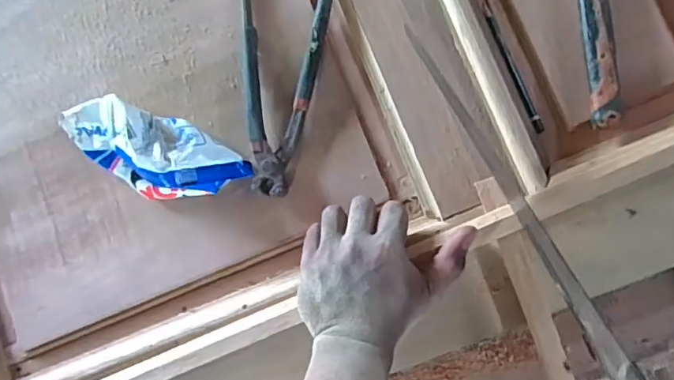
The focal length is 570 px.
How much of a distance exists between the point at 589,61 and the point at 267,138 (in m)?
0.29

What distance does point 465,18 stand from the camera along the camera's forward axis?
0.51m

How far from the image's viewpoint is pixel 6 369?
0.59 m

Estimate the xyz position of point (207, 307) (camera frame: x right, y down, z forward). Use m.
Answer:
(-0.126, 0.116, 0.557)

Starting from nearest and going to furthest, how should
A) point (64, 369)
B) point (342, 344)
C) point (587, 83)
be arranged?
1. point (342, 344)
2. point (587, 83)
3. point (64, 369)

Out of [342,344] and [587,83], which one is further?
[587,83]

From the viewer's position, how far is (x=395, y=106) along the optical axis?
0.53 m

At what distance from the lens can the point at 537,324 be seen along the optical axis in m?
0.46

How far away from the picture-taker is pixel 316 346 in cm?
46.1

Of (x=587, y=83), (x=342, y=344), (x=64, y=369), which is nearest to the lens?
(x=342, y=344)

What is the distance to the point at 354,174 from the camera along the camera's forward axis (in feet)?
1.76

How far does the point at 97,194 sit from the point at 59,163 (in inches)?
2.17

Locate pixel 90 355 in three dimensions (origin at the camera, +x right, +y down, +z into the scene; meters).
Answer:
(-0.238, 0.161, 0.554)

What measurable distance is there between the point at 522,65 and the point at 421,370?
315 mm

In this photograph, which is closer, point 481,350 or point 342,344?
point 342,344

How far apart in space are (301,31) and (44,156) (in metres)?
0.29

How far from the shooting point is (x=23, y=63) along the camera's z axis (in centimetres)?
62.6

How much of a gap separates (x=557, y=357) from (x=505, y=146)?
0.18 m

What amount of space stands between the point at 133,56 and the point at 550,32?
1.334 feet

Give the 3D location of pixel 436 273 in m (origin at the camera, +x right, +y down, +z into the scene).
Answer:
(0.081, 0.068, 0.452)

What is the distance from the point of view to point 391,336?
454mm

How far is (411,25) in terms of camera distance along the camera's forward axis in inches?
20.94
